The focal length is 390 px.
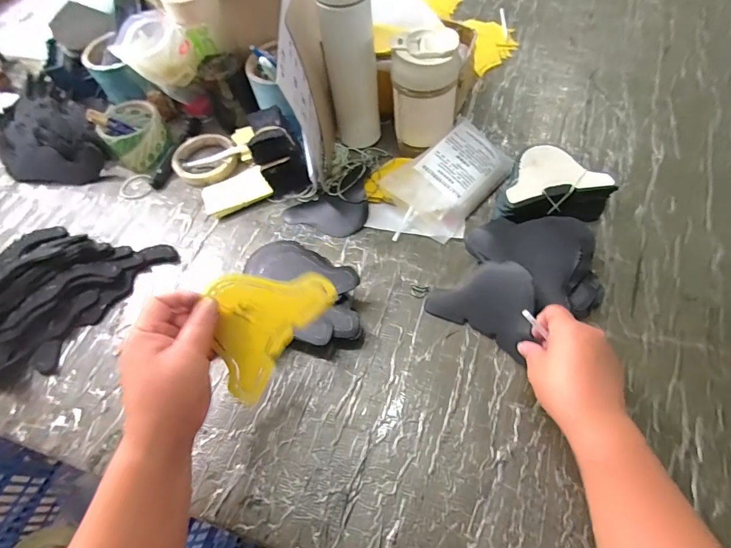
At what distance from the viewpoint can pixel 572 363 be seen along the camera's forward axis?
0.32 m

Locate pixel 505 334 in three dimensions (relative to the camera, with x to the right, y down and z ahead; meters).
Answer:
(0.152, 0.066, 0.417)

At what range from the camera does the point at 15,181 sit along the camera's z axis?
0.66 m

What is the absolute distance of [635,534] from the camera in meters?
0.26

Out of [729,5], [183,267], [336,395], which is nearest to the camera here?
[336,395]

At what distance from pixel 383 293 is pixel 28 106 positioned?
0.65m

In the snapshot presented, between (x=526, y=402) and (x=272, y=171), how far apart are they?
0.42 m

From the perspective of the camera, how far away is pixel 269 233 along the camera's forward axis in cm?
54.9

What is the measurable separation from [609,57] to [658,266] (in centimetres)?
40.9

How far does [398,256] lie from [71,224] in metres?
0.47

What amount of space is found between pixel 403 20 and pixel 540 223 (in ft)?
1.29

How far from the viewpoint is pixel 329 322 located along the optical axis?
429 mm

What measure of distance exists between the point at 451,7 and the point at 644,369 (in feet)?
2.37

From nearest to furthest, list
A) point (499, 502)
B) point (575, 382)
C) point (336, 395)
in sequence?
point (575, 382) < point (499, 502) < point (336, 395)

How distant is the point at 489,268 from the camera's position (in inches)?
17.04

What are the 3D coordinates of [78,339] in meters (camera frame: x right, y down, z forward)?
(-0.341, 0.079, 0.488)

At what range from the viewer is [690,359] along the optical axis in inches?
15.23

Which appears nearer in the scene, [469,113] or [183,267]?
[183,267]

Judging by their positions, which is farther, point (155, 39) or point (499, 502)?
point (155, 39)

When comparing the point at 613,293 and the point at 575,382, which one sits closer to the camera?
the point at 575,382

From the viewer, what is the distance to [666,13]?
2.217 feet

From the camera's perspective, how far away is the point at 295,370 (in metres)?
0.44

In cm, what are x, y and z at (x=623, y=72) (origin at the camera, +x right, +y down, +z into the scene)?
(42.0, -32.7, 63.1)
